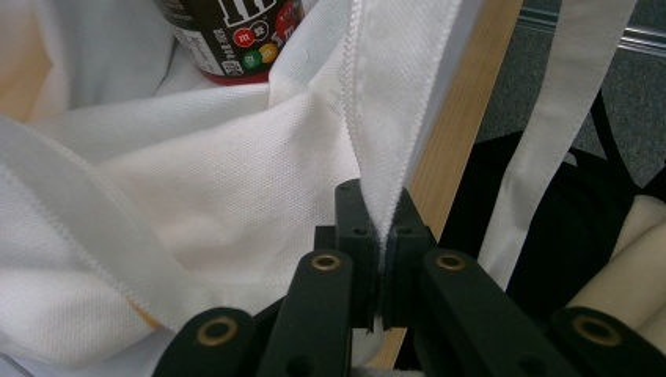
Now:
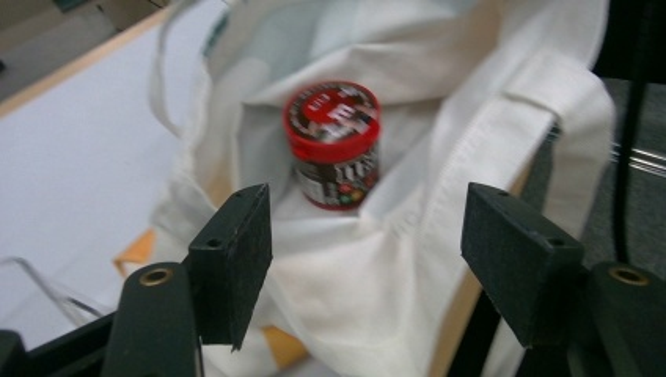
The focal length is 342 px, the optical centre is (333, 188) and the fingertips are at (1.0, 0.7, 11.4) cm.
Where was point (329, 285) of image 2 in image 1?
[221, 189]
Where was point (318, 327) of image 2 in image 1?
[208, 260]
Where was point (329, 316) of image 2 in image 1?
[225, 241]
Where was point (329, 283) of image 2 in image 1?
[220, 187]
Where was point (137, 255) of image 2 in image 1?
out of view
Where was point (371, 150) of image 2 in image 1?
out of view
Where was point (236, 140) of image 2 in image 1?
out of view
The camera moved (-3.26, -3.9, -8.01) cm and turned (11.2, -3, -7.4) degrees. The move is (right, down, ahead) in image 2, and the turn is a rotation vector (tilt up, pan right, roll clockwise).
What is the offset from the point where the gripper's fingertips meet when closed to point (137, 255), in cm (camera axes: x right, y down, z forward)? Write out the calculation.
Same point in image 1: out of view, so can't triangulate
Estimated depth: about 21.2 cm
Right of the camera: about -12.3 cm
Down from the camera: about 4.2 cm
From the fingertips = (right, down, depth) - fingertips = (-12.3, 4.2, 21.2) - (1.0, 0.7, 11.4) = (-13.3, 3.5, 9.8) cm
Between the fingers? no
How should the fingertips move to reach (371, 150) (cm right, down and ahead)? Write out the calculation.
Same point in image 1: out of view, so can't triangulate
Estimated depth: about 22.3 cm
Right of the camera = (x - centre x) * depth / focal length = (371 - 333) * 22.3 / 342 = 2.5 cm
Down from the camera = (y - centre y) * depth / focal length = (150 - 188) * 22.3 / 342 = -2.5 cm
From the fingertips = (right, down, depth) - fingertips = (2.5, -2.5, 22.3) - (1.0, 0.7, 11.4) = (1.5, -3.2, 10.9) cm
Between the fingers? no
